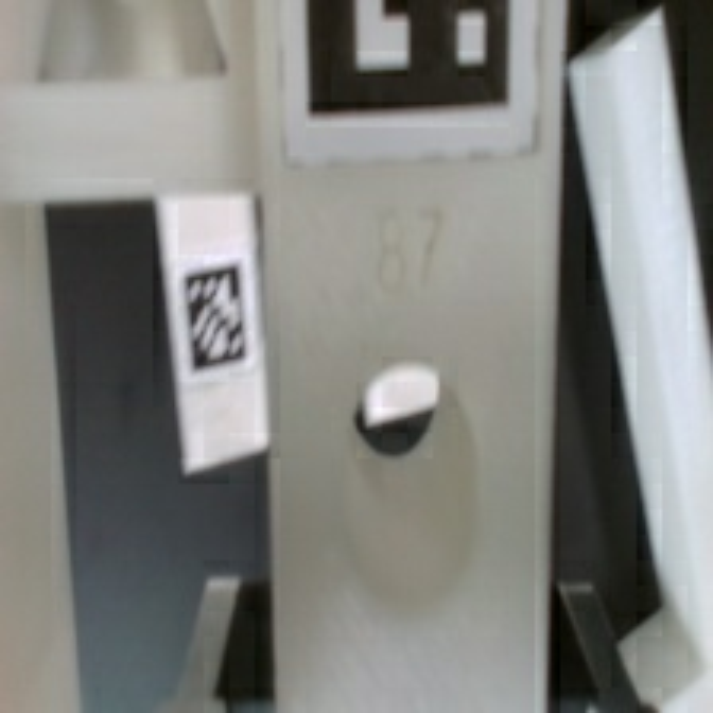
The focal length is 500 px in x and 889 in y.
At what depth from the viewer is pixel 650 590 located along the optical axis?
239 mm

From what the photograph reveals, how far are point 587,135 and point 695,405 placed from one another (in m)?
0.07

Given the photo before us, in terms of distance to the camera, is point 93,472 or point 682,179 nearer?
point 682,179

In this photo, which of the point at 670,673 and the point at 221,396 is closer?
the point at 221,396

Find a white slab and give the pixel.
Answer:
(399, 510)

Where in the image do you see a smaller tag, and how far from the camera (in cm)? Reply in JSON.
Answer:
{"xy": [214, 319], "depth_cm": 18.2}

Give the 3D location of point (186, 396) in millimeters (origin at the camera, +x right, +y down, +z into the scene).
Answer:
(-64, 9, 184)

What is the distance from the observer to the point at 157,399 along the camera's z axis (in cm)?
21.5

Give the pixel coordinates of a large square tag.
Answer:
[399,49]

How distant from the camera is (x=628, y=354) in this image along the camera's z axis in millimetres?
216

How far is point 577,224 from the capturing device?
0.22 m

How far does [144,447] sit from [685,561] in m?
0.23

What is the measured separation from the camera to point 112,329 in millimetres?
210

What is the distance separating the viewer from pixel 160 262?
20.8 centimetres

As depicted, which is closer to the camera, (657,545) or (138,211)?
(138,211)

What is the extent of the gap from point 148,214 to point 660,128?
0.648 ft

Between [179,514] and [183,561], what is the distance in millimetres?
13

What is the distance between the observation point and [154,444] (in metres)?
0.22

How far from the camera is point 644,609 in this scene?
0.24 metres

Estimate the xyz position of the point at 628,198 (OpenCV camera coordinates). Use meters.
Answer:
(0.099, -0.032, 0.188)
